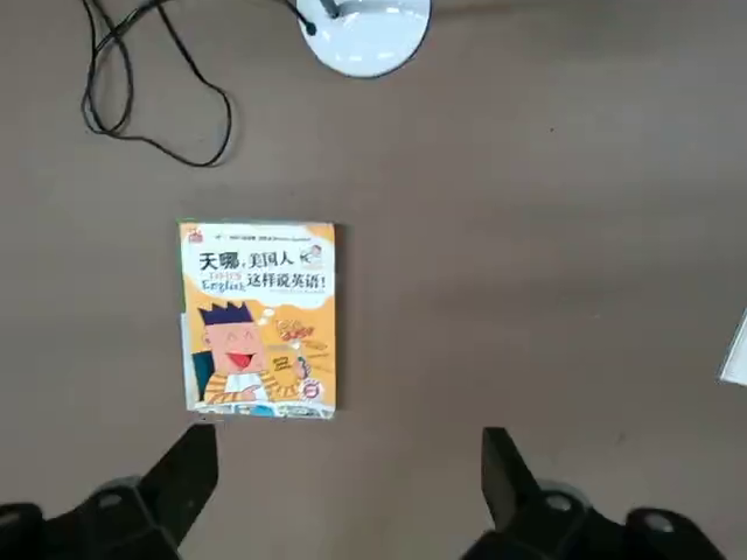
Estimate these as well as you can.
* **the orange-yellow book at (260, 317) width, estimated (m):** 0.183
* **the orange-yellow book at (260, 317) camera range (m):** 0.530
